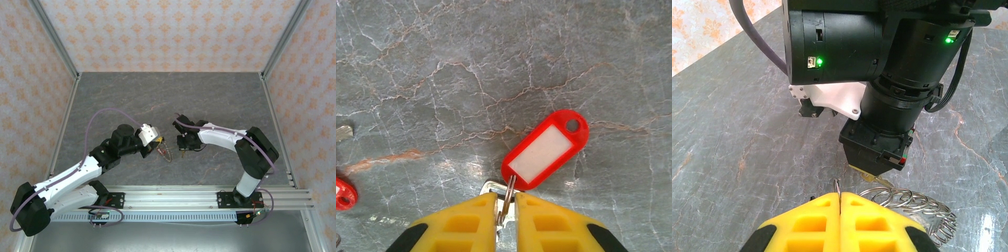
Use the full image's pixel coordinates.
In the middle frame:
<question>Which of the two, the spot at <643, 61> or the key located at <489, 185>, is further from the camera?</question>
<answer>Looks like the key located at <489, 185>.</answer>
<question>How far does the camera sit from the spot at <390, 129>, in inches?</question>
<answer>The depth is 4.3 inches.</answer>
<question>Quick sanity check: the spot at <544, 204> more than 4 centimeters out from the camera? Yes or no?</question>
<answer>Yes</answer>
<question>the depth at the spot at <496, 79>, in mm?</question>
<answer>Its depth is about 96 millimeters.</answer>
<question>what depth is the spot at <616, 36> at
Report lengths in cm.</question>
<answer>I'd estimate 8.4 centimeters.</answer>
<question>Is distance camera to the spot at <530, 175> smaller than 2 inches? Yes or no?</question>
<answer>No</answer>
